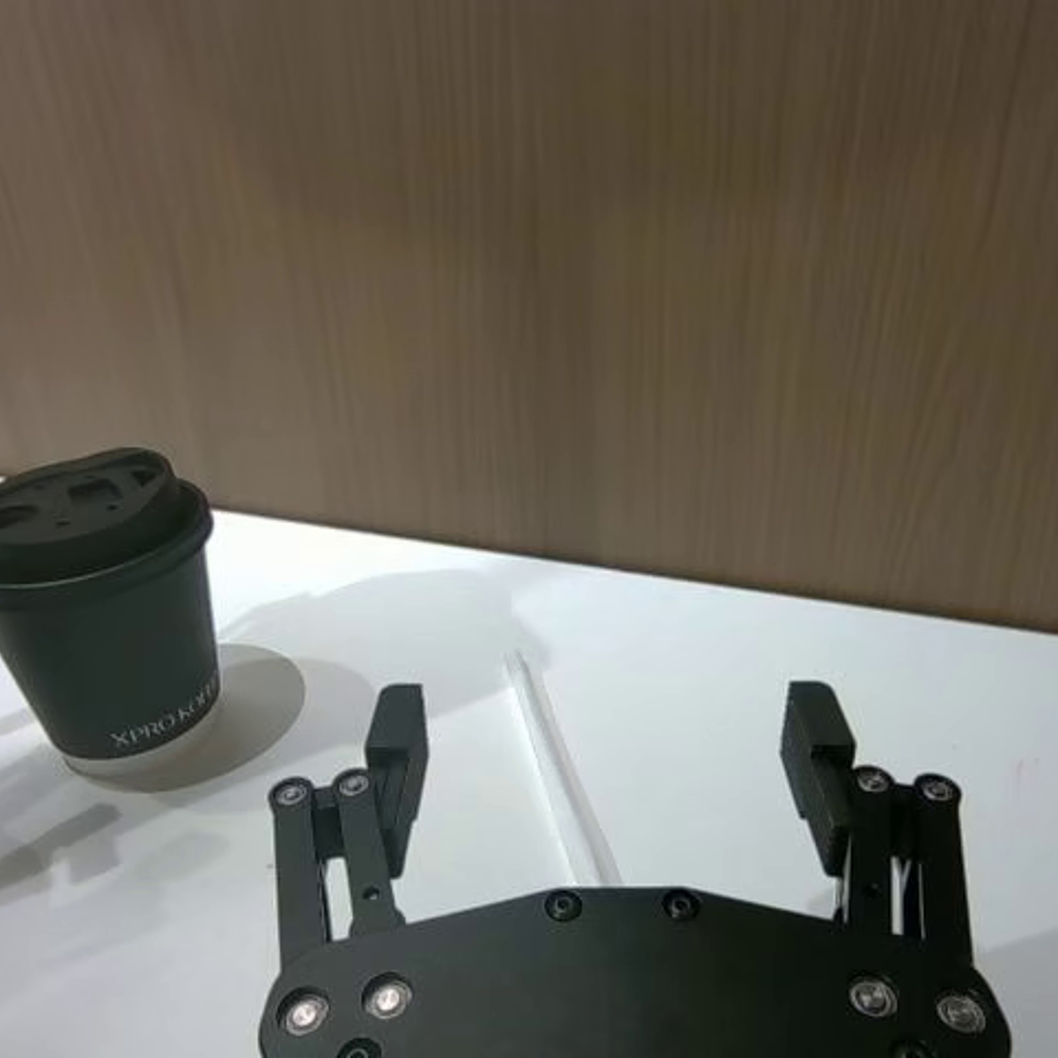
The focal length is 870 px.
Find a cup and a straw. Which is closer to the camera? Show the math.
Cup: at (93, 618), depth ≈ 28.9 cm
Straw: at (541, 741), depth ≈ 34.5 cm
Compare the depths: 28.9 < 34.5
Closer to the camera: cup
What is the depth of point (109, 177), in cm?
45.6
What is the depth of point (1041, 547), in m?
0.386
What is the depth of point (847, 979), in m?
0.104
